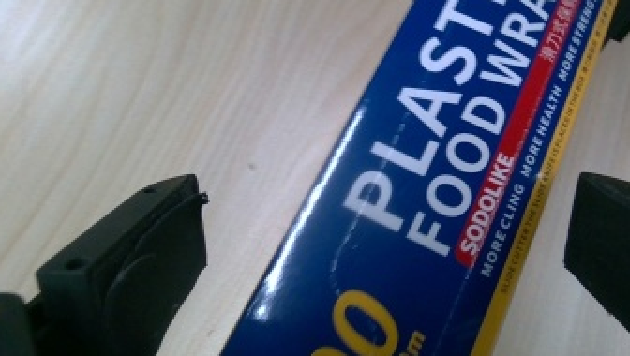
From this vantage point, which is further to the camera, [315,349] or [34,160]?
[34,160]

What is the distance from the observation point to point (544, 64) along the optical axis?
10.0 centimetres

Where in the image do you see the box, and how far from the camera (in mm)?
[435, 173], 95 mm

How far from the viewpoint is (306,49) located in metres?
0.23

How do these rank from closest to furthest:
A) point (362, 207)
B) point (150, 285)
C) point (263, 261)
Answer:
point (150, 285)
point (362, 207)
point (263, 261)

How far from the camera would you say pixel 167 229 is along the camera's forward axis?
0.258 feet

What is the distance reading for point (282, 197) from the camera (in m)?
0.21

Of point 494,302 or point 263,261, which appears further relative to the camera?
point 263,261

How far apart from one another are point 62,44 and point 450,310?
0.799 feet

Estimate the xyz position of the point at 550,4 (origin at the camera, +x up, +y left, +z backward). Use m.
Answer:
(0.047, -0.063, -0.103)

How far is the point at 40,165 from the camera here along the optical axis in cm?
21.7

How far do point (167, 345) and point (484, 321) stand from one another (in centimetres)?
15.7

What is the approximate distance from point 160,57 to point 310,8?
0.09 meters

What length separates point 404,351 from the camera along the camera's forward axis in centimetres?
8.7

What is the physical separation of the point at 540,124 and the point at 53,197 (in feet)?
0.72

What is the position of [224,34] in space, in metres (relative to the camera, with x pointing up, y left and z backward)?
(0.080, 0.050, -0.229)

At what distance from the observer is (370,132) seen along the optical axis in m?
0.10

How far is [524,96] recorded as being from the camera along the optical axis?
98 millimetres
